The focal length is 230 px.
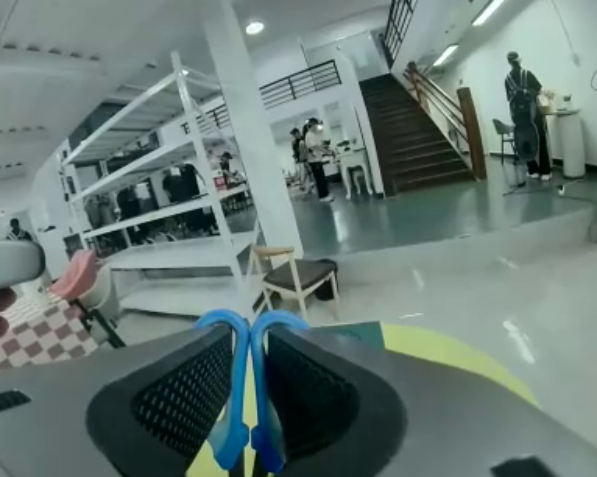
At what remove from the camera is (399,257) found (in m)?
1.741

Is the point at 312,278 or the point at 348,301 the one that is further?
the point at 348,301

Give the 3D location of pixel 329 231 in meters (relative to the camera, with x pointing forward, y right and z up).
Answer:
(2.452, 0.323, 0.069)

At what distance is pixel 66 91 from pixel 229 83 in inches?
82.62

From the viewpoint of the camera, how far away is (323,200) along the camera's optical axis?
3972 millimetres

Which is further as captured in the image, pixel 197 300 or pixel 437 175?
pixel 437 175

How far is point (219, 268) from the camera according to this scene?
98.11 inches

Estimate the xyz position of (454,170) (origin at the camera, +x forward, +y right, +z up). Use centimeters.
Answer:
(305.7, 225.2, 89.5)

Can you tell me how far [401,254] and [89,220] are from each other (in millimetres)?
5857

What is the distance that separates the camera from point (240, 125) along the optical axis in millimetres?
1583

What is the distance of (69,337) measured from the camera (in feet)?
2.673

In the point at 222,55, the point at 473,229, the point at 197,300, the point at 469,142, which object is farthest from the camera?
the point at 469,142

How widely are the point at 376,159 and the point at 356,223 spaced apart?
117.9cm

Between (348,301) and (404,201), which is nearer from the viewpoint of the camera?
(348,301)

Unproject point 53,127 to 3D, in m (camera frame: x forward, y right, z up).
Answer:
(1.925, -3.314, 1.464)

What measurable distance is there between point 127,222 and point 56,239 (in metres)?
3.466

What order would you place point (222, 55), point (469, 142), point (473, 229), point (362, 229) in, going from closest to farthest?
point (222, 55) < point (473, 229) < point (362, 229) < point (469, 142)

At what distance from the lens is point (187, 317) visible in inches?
77.96

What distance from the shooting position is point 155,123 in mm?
1721

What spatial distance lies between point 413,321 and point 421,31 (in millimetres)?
4116

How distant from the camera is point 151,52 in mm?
1472

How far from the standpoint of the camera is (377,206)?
9.243 feet

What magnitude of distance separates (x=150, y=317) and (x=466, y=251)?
9.248 ft
